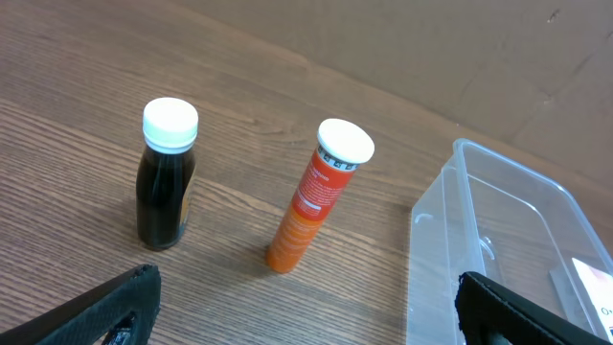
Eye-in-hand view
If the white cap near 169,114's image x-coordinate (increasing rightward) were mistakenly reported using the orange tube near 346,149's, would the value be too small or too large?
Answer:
too large
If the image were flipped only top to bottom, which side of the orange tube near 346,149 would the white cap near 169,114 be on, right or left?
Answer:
left
